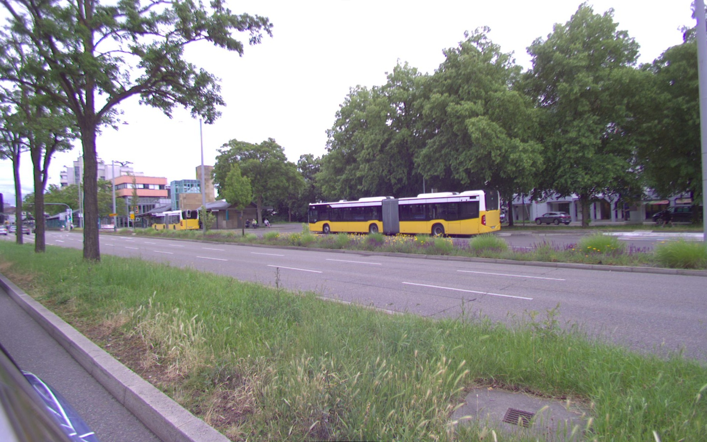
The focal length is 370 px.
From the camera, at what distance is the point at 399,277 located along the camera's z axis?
32.6 ft

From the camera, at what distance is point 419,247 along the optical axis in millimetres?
16943

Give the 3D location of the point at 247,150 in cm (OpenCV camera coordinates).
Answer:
(-1369, -921, 4994)

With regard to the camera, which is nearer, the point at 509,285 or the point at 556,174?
the point at 509,285

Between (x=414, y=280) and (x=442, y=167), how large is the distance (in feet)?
64.4

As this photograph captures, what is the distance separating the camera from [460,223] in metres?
24.3

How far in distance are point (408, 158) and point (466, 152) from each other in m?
8.18

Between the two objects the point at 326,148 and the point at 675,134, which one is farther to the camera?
the point at 326,148

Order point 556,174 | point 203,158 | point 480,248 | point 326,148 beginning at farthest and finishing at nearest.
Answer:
1. point 326,148
2. point 203,158
3. point 556,174
4. point 480,248

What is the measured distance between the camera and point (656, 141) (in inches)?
1012

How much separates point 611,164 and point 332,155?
76.1ft

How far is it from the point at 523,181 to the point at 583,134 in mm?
5212

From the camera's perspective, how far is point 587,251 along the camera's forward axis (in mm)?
12574

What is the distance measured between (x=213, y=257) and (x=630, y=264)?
16.4 metres

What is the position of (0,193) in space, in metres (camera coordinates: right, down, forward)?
(-7.86, -0.57, 8.30)

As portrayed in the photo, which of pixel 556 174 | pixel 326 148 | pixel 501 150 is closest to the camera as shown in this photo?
pixel 501 150

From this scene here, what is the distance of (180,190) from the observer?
68.9 m

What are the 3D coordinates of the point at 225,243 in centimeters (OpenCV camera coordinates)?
(-952, 178, 2845)

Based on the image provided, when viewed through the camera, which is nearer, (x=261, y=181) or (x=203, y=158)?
(x=203, y=158)

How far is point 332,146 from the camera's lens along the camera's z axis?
3820cm

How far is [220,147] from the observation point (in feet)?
170

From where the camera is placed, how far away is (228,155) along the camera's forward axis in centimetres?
5202

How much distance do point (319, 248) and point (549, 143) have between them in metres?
18.2
